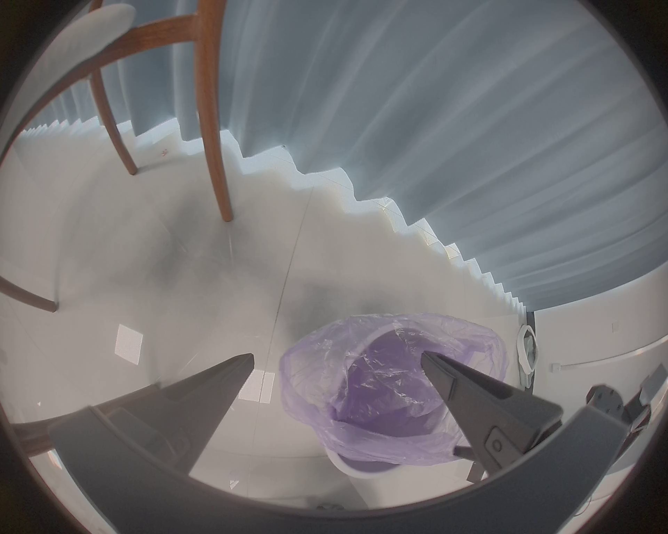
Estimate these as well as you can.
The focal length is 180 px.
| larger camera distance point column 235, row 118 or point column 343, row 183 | point column 343, row 183 |
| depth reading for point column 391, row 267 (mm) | 570 |
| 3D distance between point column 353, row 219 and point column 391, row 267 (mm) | 197 |
